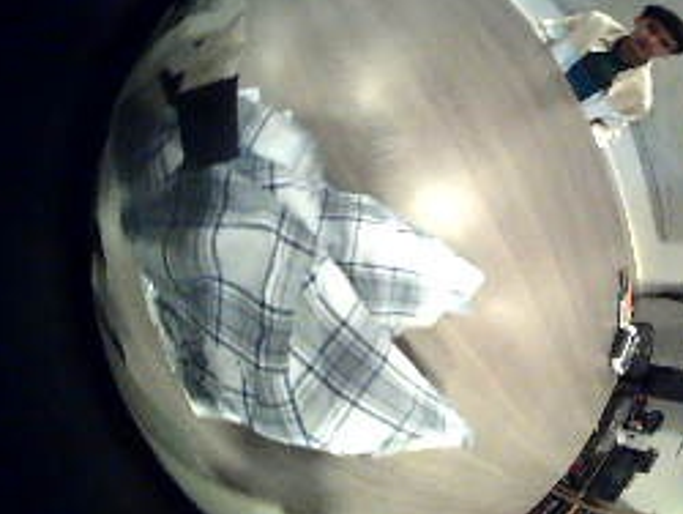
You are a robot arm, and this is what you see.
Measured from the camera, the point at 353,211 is 15 centimeters away.
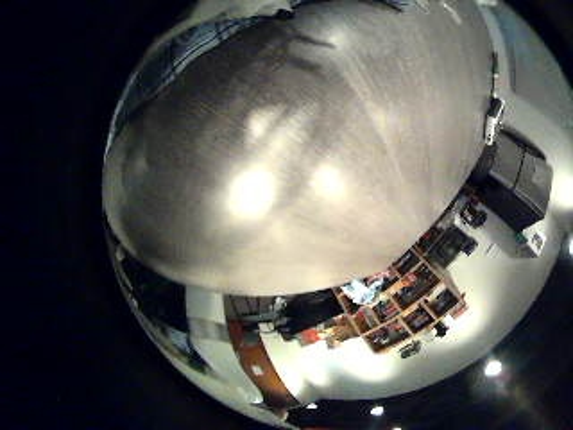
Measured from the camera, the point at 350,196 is 15 centimeters away.
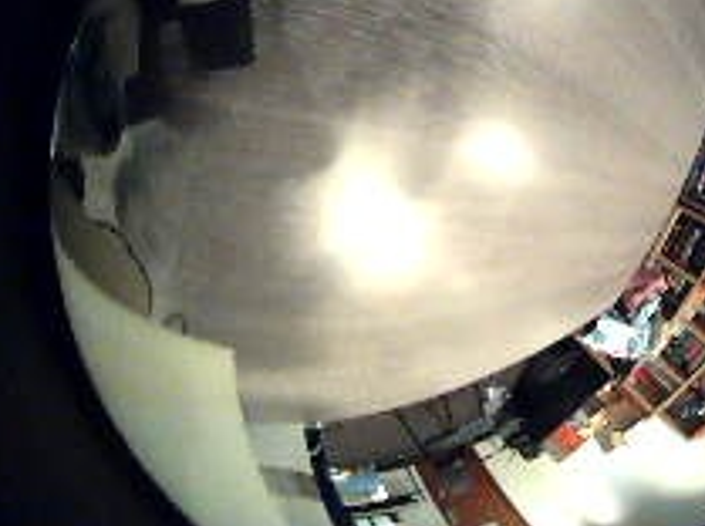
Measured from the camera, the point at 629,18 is 4 centimeters away.
